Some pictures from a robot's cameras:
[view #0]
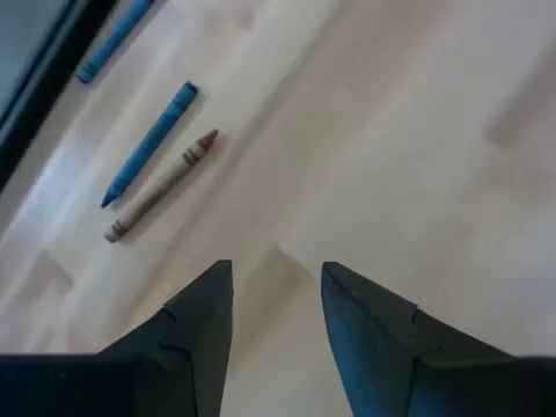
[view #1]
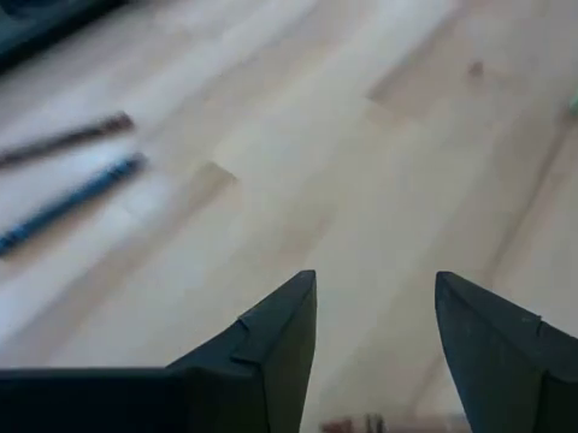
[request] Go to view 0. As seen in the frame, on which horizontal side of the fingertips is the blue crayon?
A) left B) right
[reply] A)
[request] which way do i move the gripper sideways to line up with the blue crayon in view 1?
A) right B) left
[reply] B)
